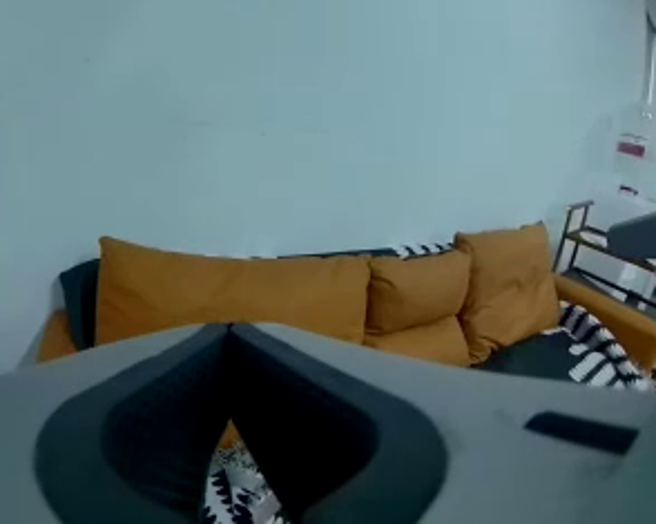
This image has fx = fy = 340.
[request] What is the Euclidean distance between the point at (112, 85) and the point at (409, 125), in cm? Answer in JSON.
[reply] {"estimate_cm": 68.5}
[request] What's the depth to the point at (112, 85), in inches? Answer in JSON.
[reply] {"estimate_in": 16.7}
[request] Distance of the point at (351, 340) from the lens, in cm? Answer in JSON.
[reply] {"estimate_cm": 70.3}
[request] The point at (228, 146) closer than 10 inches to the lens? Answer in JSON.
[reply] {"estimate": false}
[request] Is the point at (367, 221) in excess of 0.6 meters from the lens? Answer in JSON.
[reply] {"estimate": true}
